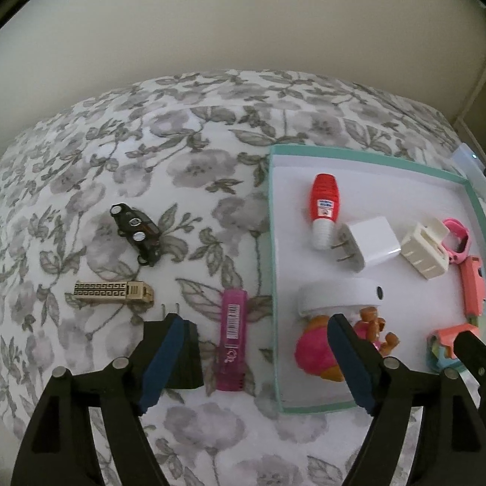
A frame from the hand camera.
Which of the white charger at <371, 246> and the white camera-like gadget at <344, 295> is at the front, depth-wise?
Pretty sure it's the white camera-like gadget.
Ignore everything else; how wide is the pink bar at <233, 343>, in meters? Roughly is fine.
Best guess: 0.02 m.
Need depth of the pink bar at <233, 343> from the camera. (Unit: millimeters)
I'd say 161 mm.
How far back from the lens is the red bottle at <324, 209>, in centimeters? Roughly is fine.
It's roughly 19 cm from the lens.
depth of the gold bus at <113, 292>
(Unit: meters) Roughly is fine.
0.17 m, roughly.
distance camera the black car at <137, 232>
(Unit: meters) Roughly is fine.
It's about 0.17 m away.
